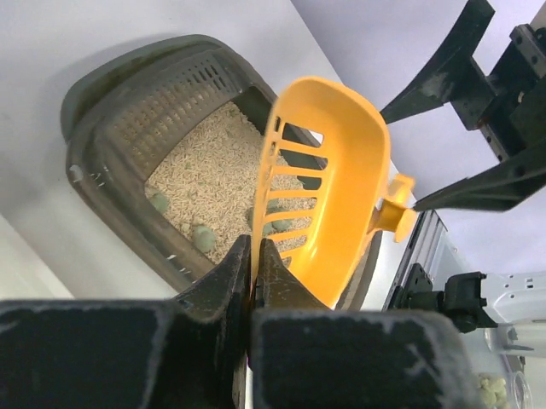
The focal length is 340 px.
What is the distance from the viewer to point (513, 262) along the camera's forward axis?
797 millimetres

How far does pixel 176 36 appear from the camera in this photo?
1.489 ft

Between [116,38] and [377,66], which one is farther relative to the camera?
[377,66]

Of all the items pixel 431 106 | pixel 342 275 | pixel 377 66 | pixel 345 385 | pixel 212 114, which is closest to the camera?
pixel 345 385

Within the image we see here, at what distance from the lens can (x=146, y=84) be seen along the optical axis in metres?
0.315

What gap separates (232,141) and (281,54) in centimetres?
25.3

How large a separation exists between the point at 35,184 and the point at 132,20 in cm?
24.6

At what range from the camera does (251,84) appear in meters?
0.407

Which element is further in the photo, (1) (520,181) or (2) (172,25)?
(2) (172,25)

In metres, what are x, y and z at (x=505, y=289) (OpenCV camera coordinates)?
(0.345, 0.122, 0.488)

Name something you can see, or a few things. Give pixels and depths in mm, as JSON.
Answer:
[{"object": "scoop", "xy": [341, 179], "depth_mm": 213}]

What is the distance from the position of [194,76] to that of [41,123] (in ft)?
0.516

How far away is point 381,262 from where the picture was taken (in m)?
0.625

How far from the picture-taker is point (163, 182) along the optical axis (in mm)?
370

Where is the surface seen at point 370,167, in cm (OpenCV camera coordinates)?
(6.1, -2.4, 20.7)

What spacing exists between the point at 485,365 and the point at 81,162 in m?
0.835

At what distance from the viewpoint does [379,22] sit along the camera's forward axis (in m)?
0.642

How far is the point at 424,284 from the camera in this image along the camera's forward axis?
2.221 feet
